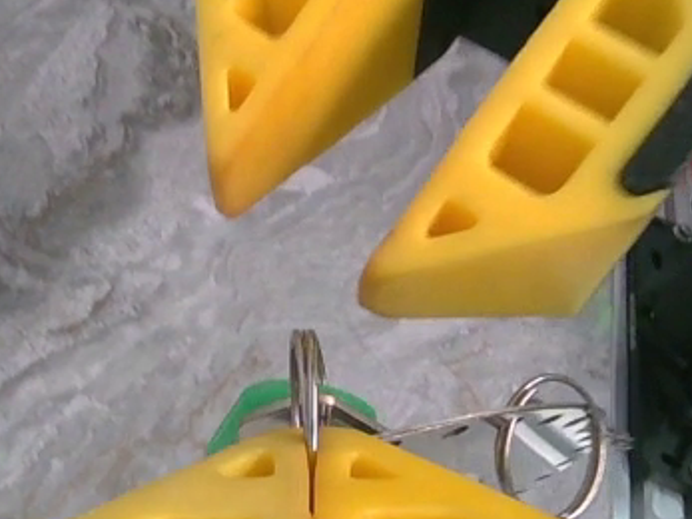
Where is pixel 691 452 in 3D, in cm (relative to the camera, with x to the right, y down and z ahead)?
(18.0, 10.0, 43.1)

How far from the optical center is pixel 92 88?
1.544 ft

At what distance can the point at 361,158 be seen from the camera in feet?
1.658

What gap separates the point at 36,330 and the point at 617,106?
0.319 meters

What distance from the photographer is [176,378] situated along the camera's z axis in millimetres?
372

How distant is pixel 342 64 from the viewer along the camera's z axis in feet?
0.406

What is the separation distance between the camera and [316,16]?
11.1cm

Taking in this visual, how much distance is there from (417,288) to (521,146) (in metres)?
0.024

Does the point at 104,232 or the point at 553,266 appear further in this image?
the point at 104,232

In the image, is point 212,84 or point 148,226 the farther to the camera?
point 148,226

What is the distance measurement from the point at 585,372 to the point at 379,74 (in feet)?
1.148

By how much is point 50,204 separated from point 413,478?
14.59 inches

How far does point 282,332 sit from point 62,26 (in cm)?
26.1

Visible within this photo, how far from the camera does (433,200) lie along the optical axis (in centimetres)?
10.4

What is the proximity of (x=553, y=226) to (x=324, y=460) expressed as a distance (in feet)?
0.138

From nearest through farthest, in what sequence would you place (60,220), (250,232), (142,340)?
1. (142,340)
2. (60,220)
3. (250,232)

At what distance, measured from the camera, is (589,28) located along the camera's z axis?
0.339 feet

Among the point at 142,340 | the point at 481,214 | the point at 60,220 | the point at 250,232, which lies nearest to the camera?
the point at 481,214

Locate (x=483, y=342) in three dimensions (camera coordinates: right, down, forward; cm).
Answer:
(7.5, 4.5, 44.2)

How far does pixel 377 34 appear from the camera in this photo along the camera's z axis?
0.423 ft

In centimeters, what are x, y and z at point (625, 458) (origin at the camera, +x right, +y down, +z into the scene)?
(14.5, 10.3, 42.9)

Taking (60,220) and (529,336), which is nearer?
(60,220)

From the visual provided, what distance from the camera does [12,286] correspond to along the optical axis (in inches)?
14.68
